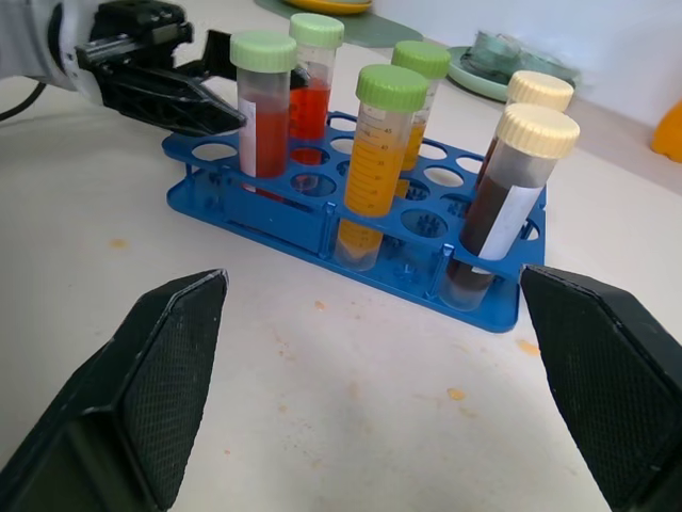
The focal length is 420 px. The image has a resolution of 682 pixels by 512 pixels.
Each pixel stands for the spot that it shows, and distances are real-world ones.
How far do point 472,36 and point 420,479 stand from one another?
706 millimetres

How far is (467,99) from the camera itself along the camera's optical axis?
552 millimetres

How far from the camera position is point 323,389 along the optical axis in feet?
0.67

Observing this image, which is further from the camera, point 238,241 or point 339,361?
point 238,241

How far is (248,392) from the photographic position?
19.9 centimetres

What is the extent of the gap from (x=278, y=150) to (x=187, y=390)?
0.618 ft

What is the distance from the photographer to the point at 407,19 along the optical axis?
0.75 m

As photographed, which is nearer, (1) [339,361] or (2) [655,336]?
(2) [655,336]

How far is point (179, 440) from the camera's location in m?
0.07

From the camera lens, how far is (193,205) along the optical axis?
0.28 meters

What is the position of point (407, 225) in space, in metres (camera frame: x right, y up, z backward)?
(0.041, 0.016, -0.246)

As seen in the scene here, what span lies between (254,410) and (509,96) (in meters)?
0.22

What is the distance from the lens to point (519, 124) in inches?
7.37

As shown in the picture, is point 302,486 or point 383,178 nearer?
point 302,486

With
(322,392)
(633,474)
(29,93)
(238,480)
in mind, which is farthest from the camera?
(29,93)

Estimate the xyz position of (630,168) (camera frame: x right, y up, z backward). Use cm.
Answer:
(31.9, 9.2, -45.7)

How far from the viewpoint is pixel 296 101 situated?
282mm

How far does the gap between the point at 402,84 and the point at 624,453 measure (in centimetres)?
16.7

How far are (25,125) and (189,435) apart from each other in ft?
1.24

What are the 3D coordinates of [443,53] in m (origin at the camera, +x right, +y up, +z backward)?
(0.063, 0.116, -0.247)

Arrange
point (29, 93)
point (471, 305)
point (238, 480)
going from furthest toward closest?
1. point (29, 93)
2. point (471, 305)
3. point (238, 480)

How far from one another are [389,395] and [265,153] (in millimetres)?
146

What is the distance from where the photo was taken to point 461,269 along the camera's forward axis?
0.23 metres
